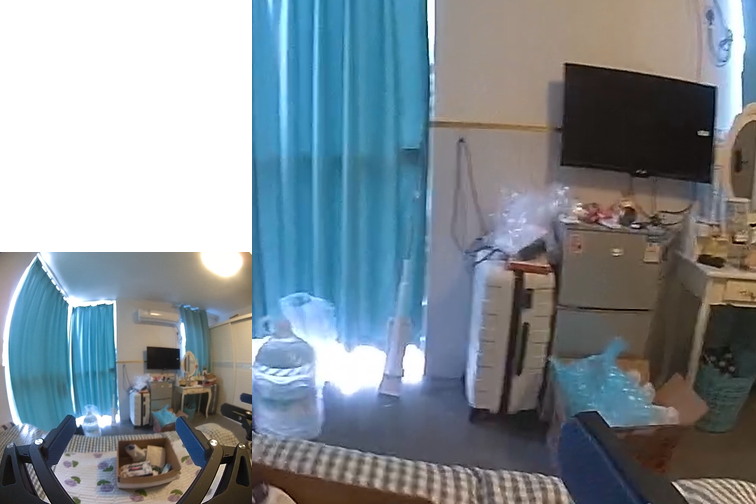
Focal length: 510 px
Which is closer: the small fridge at (610, 275), the spot at pixel (434, 275)?
A: the small fridge at (610, 275)
B: the spot at pixel (434, 275)
-> A
How far away does the white suitcase at (509, 352) sit from the point where this was shot?
A: 7.0 metres
B: 13.4 metres
C: 3.7 metres
D: 1.9 metres
-> D
Does the camera see the spot at pixel (355, 433) from a shorter distance than the spot at pixel (384, 212)?
A: No
B: Yes
-> B
Kindly provide the distance between the small fridge at (610, 275) and the white suitcase at (509, 352).
A: 0.8 metres
B: 0.5 metres
-> B
distance camera the spot at pixel (500, 210)
A: 0.5 metres
B: 1.1 metres
C: 2.2 metres
-> C
Estimate how far from the lens the spot at pixel (475, 53) is.
A: 1.5 metres
B: 2.1 metres
-> B
From where this photo was taken, how far away is the spot at pixel (415, 231)?
A: 1.2 metres
B: 2.3 metres
-> B
At what distance from the camera does the spot at pixel (542, 127) appear?
A: 4.0 metres
B: 2.2 metres
-> B
